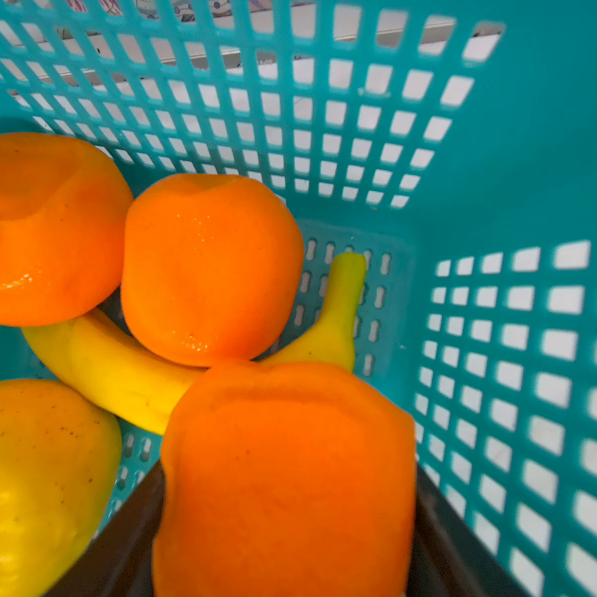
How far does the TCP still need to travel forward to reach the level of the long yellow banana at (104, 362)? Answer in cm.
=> 4.4 cm
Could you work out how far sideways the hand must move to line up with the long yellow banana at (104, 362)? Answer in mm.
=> 68 mm to the left
